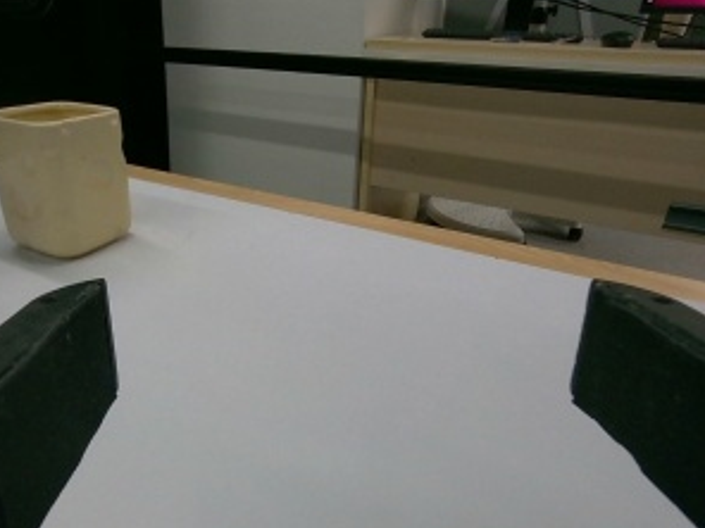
### Pick the nearer of pixel [620, 522] and pixel [98, 91].
(a) pixel [620, 522] (b) pixel [98, 91]
(a)

### If I drew a straight line from pixel [453, 472] to pixel [146, 422], how long would it be?
(a) 144 mm (b) 71 mm
(a)

### i need the depth for pixel [603, 127]
(a) 1319 mm (b) 2034 mm
(a)

### how far between pixel [620, 522] and pixel [67, 500]
(a) 221 mm (b) 544 mm (c) 347 mm (d) 852 mm
(a)

### Can you tell me which is farther away, pixel [146, 422] or pixel [53, 286]?
(a) pixel [146, 422] (b) pixel [53, 286]
(b)

### What's the distance to pixel [67, 500] from the camera position?
(a) 326 mm (b) 197 mm (c) 118 mm
(b)

### Taking depth into account, what's the distance between pixel [53, 286] and pixel [98, 91]?
(a) 1168 mm (b) 314 mm (c) 163 mm (d) 606 mm
(a)

